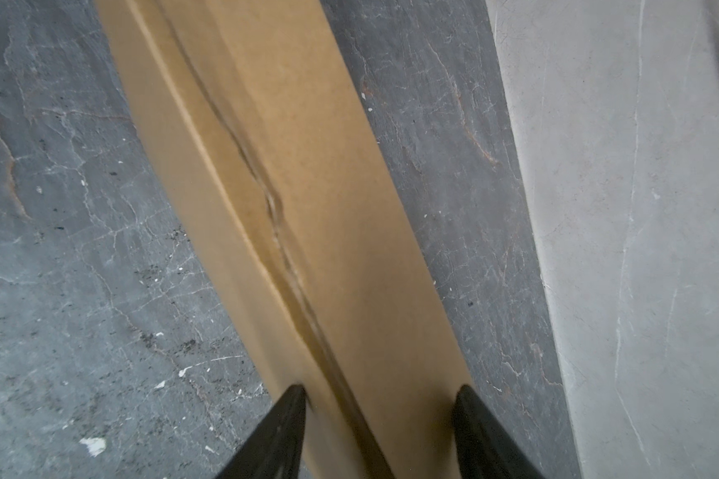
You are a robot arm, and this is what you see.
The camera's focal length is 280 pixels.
Q: Are the gripper fingertips closer than 17 centimeters to the cardboard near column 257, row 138?
[1] No
[2] Yes
A: [2]
